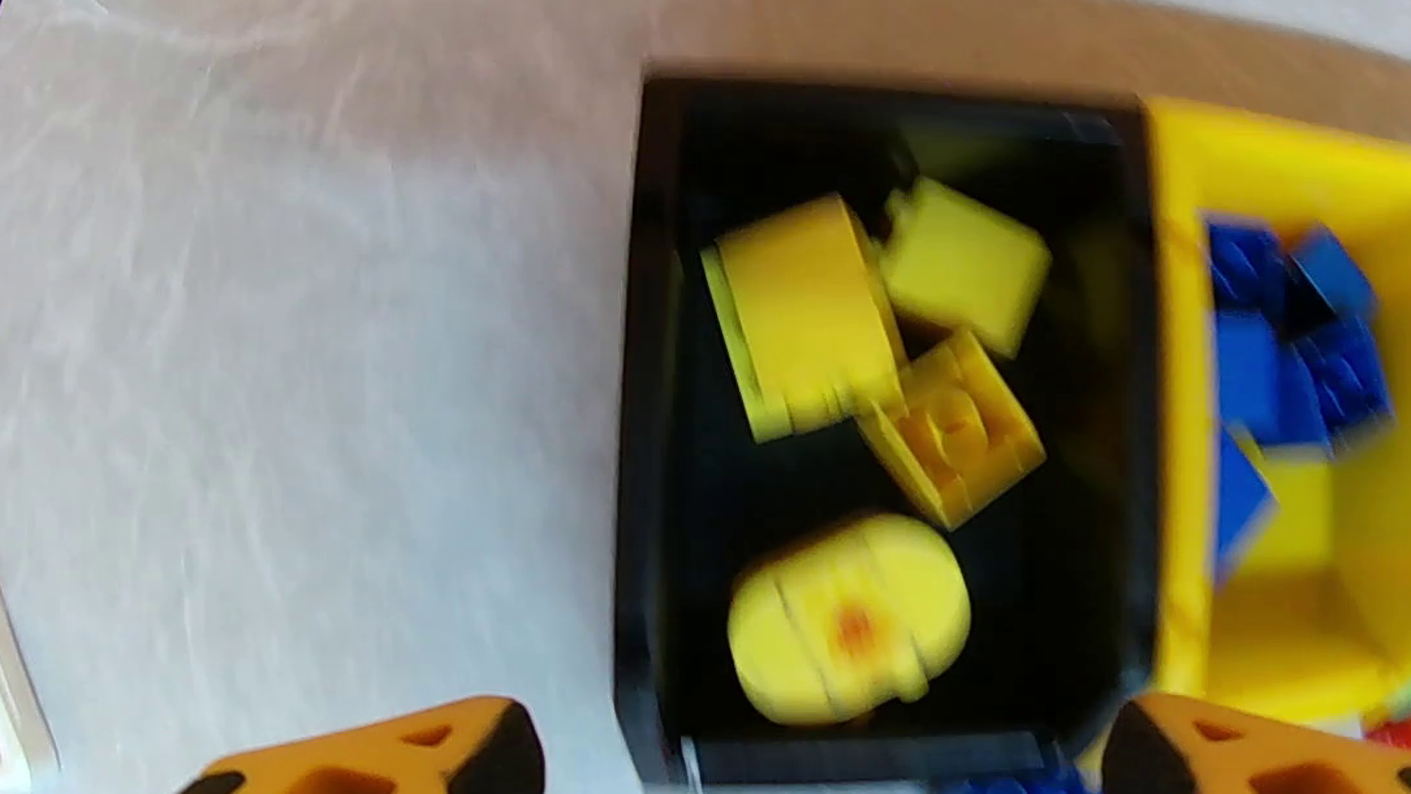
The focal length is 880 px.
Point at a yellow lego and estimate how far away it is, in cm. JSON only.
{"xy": [958, 266], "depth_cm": 23.1}
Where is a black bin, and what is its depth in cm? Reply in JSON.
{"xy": [1057, 561], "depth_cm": 21.8}
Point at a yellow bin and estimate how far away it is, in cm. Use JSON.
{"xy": [1363, 585], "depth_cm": 23.5}
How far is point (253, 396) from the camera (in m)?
0.244
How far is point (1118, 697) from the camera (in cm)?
17.5
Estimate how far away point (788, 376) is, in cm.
20.1
